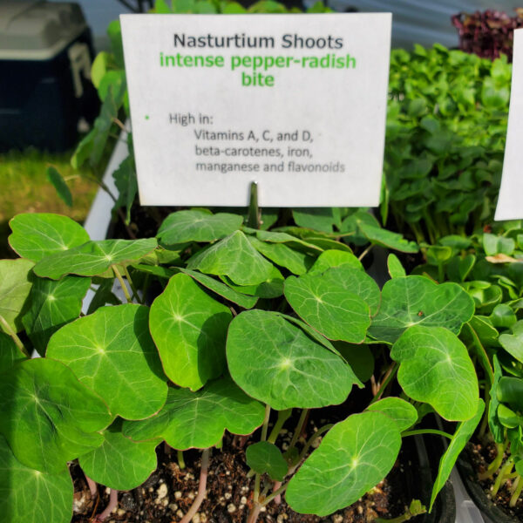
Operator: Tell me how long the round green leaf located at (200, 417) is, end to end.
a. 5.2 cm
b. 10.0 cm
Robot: a
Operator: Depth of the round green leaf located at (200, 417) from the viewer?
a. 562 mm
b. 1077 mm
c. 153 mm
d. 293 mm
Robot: d
